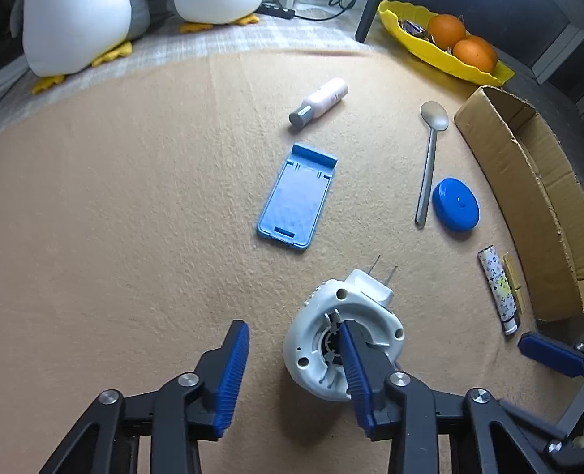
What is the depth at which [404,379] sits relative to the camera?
7.2 cm

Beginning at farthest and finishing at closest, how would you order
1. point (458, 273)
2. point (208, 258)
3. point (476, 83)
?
point (476, 83), point (458, 273), point (208, 258)

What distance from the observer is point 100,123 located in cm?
19.4

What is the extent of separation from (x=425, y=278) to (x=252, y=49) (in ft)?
0.97

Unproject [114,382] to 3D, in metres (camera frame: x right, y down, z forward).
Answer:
(-0.112, 0.088, 0.128)

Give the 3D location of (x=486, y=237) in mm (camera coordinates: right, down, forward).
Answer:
(184, -3, 215)

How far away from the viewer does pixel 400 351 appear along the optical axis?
0.380 feet

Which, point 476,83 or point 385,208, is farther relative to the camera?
point 476,83

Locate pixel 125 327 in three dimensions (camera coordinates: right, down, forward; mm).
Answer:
(-105, 55, 142)

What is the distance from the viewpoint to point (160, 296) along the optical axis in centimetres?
15.4

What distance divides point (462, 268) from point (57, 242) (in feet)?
1.06

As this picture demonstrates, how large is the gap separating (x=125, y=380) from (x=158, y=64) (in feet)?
0.99

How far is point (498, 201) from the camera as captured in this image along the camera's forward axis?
233mm

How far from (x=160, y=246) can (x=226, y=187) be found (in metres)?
0.06

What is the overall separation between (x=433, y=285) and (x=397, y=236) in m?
0.05

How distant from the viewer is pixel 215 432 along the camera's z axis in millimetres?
61

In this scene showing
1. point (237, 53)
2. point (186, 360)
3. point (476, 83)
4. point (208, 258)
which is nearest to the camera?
point (186, 360)

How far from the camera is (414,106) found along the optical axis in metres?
0.26

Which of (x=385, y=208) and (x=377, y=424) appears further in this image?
(x=385, y=208)

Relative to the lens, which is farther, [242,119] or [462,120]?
[462,120]

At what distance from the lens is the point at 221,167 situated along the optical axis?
19.3 cm

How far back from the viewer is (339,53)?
0.919ft

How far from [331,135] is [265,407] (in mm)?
210
